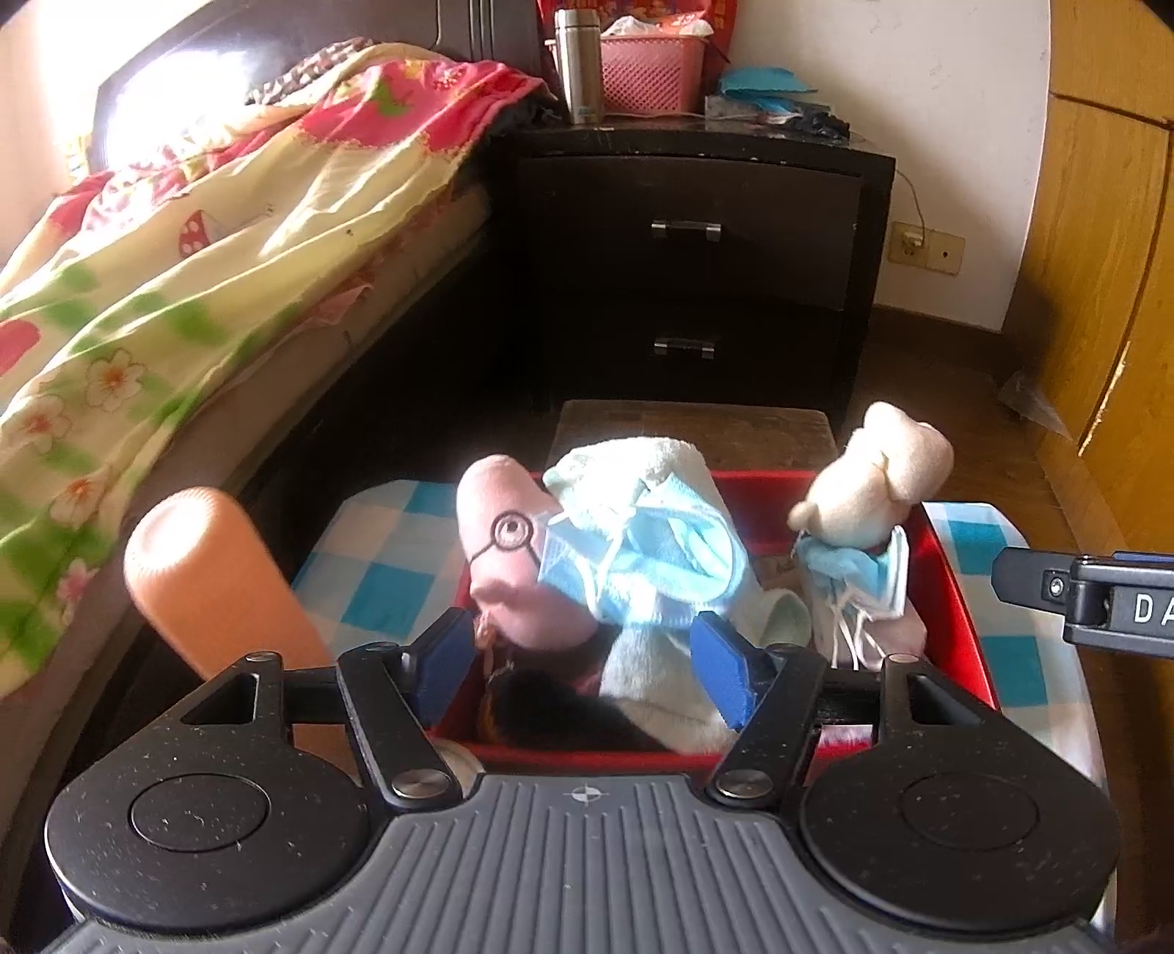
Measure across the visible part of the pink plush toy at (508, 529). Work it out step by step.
Actual size ≈ 10.4 cm
Edges: (486, 458), (547, 650)
Size in the image = √((547 - 486)² + (650 - 458)²) = 201 px
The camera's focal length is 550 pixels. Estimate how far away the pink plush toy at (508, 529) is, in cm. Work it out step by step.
Depth = focal length × actual size / size in the image = 550 × 10.4 / 201 = 28.5 cm
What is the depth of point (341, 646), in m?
0.34
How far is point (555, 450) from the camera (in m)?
0.50
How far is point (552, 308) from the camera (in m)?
0.80
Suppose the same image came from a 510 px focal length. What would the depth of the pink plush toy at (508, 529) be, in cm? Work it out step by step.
Depth = focal length × actual size / size in the image = 510 × 10.4 / 201 = 26.4 cm
